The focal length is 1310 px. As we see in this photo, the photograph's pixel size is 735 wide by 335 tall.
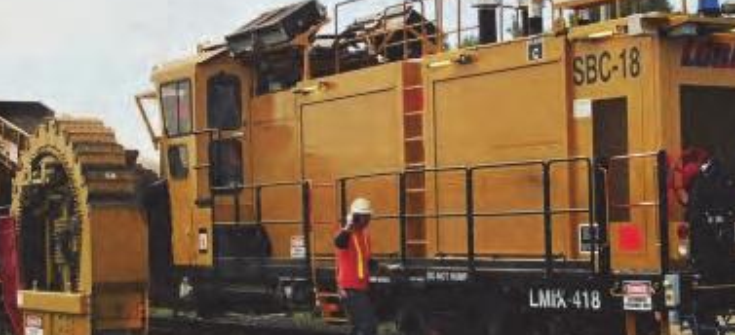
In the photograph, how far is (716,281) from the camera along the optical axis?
37.9ft

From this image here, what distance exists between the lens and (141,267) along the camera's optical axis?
15.7 meters

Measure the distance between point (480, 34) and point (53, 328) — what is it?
639 centimetres

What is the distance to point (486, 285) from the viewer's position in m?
13.1

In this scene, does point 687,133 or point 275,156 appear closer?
point 687,133

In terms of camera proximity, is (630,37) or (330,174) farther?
(330,174)

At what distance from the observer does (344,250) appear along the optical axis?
12445mm

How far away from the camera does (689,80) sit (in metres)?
12.1

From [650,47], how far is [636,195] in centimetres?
134

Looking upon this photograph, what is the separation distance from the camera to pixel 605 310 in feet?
39.3

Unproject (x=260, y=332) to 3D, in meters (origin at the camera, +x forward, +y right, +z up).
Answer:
(18.74, -1.54, -2.37)

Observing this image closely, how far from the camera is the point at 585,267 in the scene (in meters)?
12.1

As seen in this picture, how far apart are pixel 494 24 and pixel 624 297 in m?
3.62

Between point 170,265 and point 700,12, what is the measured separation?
8016 millimetres

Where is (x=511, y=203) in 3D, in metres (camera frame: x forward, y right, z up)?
(13.11, 1.43, -0.36)

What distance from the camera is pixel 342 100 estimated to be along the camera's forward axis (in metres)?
15.1

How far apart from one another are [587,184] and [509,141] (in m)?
1.08

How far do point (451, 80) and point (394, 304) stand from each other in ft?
8.60

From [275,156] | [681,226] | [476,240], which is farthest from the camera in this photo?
[275,156]

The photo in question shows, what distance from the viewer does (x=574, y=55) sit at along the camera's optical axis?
12513mm

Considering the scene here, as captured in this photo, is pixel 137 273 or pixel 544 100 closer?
pixel 544 100

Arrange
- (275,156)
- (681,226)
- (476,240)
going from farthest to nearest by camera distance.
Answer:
(275,156)
(476,240)
(681,226)

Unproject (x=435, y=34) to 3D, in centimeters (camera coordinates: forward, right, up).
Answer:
(1456, 76, 148)
